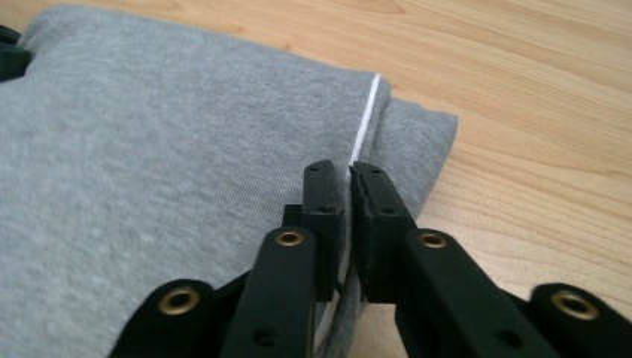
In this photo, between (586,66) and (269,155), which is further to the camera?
(586,66)

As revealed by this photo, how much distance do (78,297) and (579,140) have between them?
0.212 metres

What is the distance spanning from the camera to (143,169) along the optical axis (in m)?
0.120

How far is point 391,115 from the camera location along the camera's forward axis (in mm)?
130

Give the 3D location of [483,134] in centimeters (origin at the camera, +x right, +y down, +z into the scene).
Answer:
(8.1, -2.1, 15.6)

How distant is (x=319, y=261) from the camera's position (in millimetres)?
79

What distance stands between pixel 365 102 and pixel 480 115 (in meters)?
0.072

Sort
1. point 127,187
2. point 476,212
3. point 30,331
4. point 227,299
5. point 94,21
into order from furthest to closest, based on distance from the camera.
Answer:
point 94,21 → point 476,212 → point 127,187 → point 30,331 → point 227,299

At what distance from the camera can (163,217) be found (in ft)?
0.355

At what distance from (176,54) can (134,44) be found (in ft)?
0.087

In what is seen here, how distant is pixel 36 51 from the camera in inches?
6.64

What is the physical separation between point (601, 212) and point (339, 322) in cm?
12.6

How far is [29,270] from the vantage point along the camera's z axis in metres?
0.099

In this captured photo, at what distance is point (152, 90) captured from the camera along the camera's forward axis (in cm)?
14.5

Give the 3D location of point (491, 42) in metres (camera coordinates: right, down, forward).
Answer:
(0.102, -0.079, 0.188)

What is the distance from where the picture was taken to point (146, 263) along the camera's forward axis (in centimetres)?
10.0

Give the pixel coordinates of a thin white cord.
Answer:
(365, 127)

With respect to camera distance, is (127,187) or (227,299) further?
(127,187)
